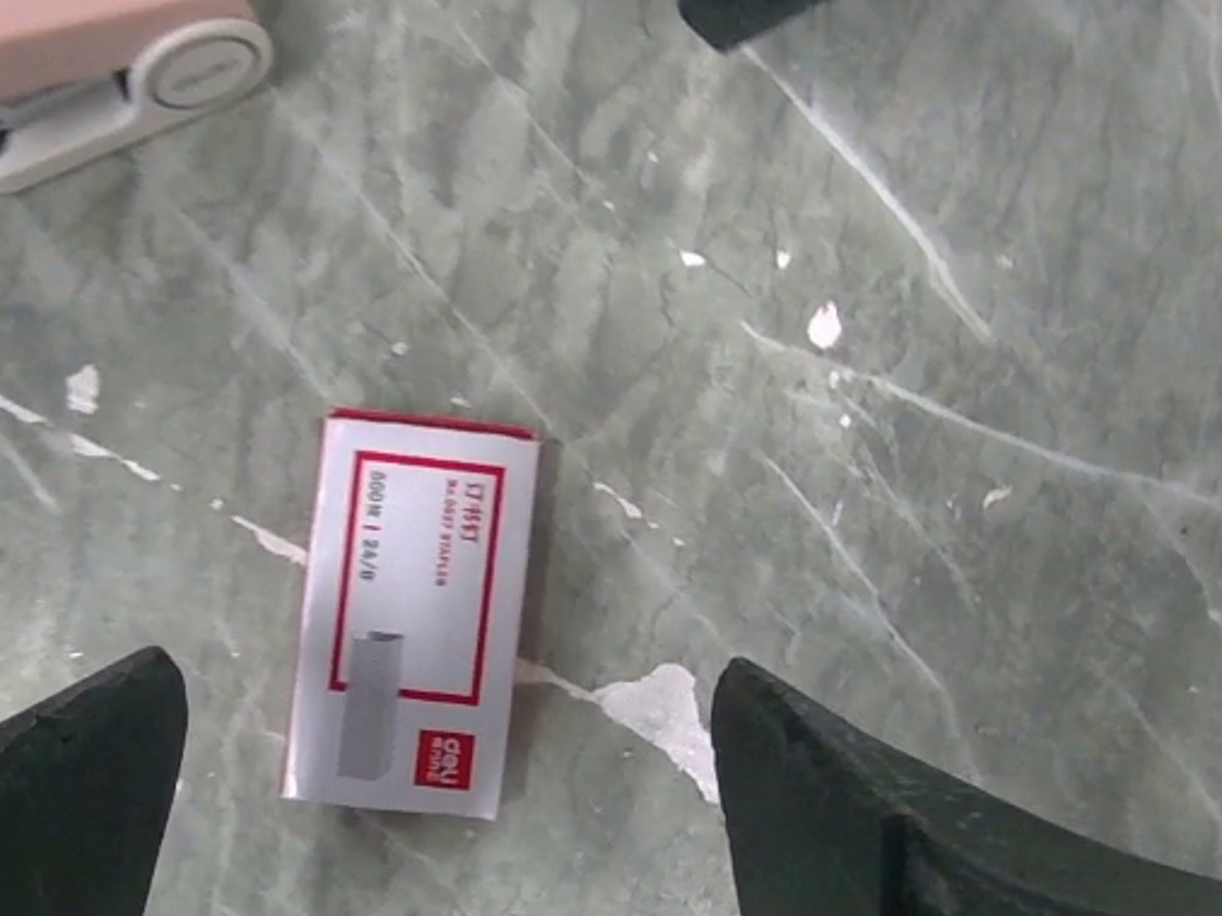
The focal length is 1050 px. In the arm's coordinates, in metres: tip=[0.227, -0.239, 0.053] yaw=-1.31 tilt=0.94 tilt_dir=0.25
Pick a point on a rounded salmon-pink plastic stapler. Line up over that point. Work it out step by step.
Rounded salmon-pink plastic stapler: at (39, 68)
Going straight down, the gripper lands at: (449, 665)
Gap right in the picture ≈ -0.066 m
Gap up in the picture ≈ 0.096 m
Picture right, in the arm's axes = (cos(yaw), sin(yaw)) = (cos(-1.31), sin(-1.31)) = (0.258, -0.966)
Picture up, in the arm's axes = (-sin(yaw), cos(yaw)) = (0.966, 0.258)
Move = gap right × picture right + gap up × picture up = -0.066 × (0.258, -0.966) + 0.096 × (0.966, 0.258) = (0.076, 0.089) m
Goal = tip + move = (0.227, -0.239) + (0.076, 0.089) = (0.303, -0.150) m
Length of the move = √(0.076² + 0.089²) = 0.117 m
Lined up already (within 0.02 m)? 0.117 ≥ 0.02, so no
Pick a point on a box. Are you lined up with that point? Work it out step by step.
Box: at (423, 514)
Going straight down, the gripper lands at: (449, 665)
Gap right in the picture ≈ -0.004 m
Gap up in the picture ≈ 0.027 m
Picture right, in the arm's axes = (cos(yaw), sin(yaw)) = (cos(-1.31), sin(-1.31)) = (0.258, -0.966)
Picture up, in the arm's axes = (-sin(yaw), cos(yaw)) = (0.966, 0.258)
Move = gap right × picture right + gap up × picture up = -0.004 × (0.258, -0.966) + 0.027 × (0.966, 0.258) = (0.025, 0.011) m
Goal = tip + move = (0.227, -0.239) + (0.025, 0.011) = (0.252, -0.228) m
Length of the move = √(0.025² + 0.011²) = 0.027 m
Lined up (within 0.02 m)? 0.027 ≥ 0.02, so no
